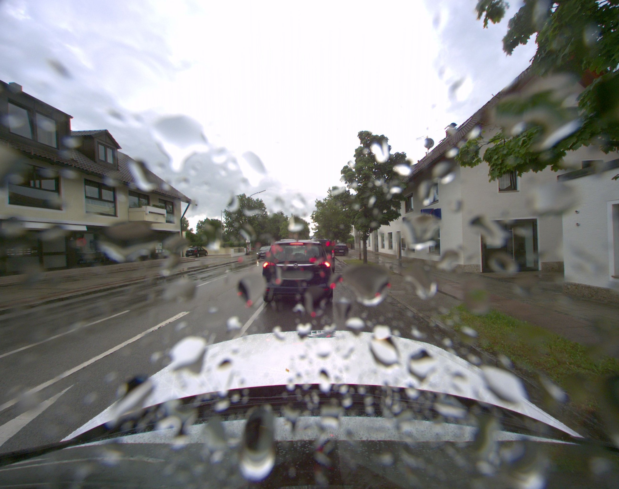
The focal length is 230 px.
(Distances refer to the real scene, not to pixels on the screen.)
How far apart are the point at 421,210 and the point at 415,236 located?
3.64 meters

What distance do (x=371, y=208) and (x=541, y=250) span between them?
7920 millimetres

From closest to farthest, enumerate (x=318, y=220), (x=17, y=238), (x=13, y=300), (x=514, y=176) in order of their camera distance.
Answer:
(x=514, y=176) < (x=13, y=300) < (x=17, y=238) < (x=318, y=220)

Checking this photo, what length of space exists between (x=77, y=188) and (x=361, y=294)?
2105 centimetres

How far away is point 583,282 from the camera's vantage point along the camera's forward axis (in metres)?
5.65

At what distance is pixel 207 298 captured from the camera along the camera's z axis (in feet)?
21.4

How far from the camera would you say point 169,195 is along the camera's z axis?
849 inches

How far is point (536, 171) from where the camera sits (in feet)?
10.2

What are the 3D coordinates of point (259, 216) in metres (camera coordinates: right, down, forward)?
(-10.51, -5.18, 44.93)

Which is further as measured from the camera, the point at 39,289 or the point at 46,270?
the point at 46,270

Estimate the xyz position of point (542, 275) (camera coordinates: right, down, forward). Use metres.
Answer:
(10.03, 1.41, 10.15)

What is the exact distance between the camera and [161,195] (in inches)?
783

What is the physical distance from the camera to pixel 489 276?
909 cm

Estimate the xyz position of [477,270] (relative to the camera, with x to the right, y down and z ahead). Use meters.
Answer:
(7.33, 1.21, 10.41)

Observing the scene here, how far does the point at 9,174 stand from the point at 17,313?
971 cm

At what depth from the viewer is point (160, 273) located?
13814mm

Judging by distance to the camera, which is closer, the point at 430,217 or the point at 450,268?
the point at 450,268

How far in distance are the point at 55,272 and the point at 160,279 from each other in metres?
5.62

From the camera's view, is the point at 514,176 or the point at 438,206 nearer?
the point at 514,176

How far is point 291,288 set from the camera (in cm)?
532

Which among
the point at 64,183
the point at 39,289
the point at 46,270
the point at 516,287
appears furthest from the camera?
the point at 64,183

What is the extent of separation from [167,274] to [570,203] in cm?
1662

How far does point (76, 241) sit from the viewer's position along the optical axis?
45.5 ft
